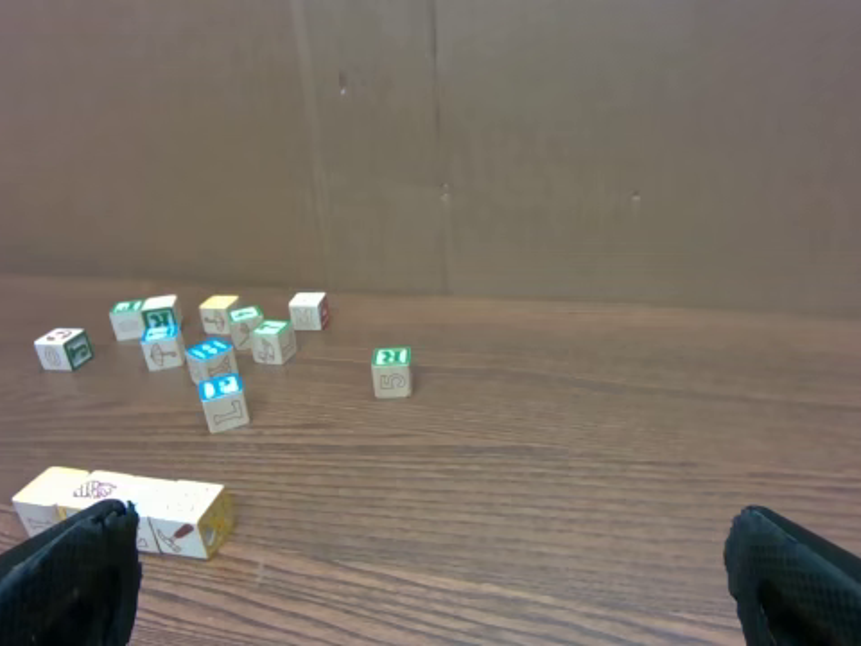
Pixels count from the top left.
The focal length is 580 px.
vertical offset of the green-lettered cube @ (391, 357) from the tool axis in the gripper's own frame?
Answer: down 148 millimetres
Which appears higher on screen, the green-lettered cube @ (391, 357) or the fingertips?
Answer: the green-lettered cube @ (391, 357)
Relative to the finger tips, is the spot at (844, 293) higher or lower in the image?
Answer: higher
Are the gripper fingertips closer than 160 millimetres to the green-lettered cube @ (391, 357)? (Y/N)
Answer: N
